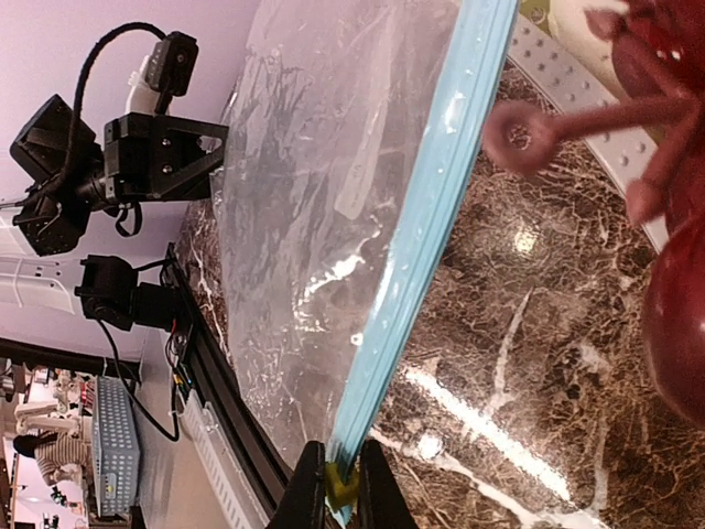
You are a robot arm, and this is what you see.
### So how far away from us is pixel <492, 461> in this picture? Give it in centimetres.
13.8 centimetres

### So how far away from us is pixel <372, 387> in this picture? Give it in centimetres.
7.9 centimetres

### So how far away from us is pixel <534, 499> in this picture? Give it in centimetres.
11.8 centimetres

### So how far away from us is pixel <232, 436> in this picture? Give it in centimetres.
31.7 centimetres

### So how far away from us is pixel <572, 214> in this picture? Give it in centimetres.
13.6 centimetres

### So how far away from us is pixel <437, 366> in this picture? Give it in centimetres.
17.3 centimetres

